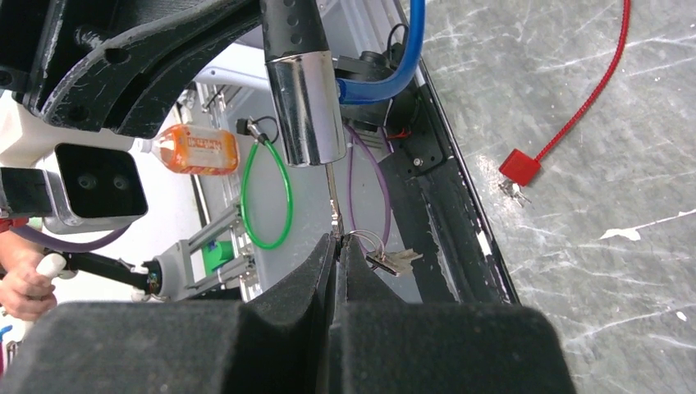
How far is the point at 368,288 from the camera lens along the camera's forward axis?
0.283ft

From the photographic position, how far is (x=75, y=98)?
145 mm

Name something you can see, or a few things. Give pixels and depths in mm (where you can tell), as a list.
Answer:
- key [331, 201]
- chrome lock [304, 107]: 131 mm

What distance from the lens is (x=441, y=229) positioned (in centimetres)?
48.0

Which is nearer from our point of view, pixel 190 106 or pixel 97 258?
pixel 97 258

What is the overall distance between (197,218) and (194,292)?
191.1 cm

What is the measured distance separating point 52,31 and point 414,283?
1.503ft

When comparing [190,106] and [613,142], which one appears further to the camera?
[190,106]

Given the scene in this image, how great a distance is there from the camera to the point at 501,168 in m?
0.406

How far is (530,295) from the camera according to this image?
406 mm

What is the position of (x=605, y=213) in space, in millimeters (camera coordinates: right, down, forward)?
(257, 18, 361)

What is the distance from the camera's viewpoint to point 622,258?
1.148ft

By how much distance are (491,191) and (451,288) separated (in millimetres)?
136

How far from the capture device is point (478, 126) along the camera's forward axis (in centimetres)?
45.2

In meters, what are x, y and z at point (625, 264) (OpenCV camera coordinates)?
(0.269, 0.069, 0.349)

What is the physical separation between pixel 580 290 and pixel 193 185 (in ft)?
9.194

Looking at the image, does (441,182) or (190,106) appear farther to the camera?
(190,106)

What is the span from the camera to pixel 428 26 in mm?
506
